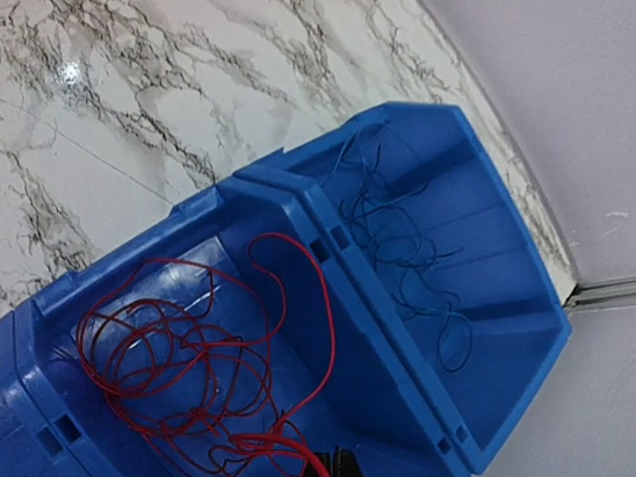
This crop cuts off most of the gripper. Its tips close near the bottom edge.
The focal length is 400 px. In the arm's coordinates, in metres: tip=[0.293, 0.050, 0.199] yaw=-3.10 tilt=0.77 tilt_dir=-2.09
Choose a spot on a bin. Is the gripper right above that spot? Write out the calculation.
Bin: at (378, 374)
Where the gripper would land: (206, 386)
Error right in the image ~ 0.077 m
Error up in the image ~ 0.014 m
Image right, in the arm's axes = (cos(yaw), sin(yaw)) = (cos(-3.10), sin(-3.10)) = (-0.999, -0.042)
Image up, in the arm's axes = (-sin(yaw), cos(yaw)) = (0.042, -0.999)
Move = error right * image right + error up * image up = 0.077 * (-0.999, -0.042) + 0.014 * (0.042, -0.999) = (-0.076, -0.017) m
Goal = tip + move = (0.293, 0.050) + (-0.076, -0.017) = (0.217, 0.033) m
Length of the move = sqrt((-0.076)**2 + (-0.017)**2) = 0.078 m
Lined up (within 0.02 m)? 0.078 >= 0.02, so no
